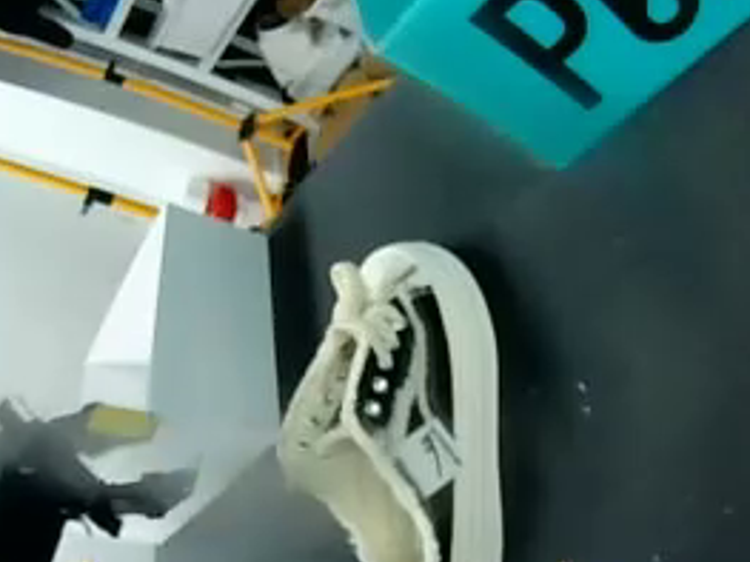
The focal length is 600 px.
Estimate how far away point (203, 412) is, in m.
0.568
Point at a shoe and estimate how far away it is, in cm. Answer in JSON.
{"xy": [389, 435], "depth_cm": 33.5}
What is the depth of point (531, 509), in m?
0.328
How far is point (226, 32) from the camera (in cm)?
210.2
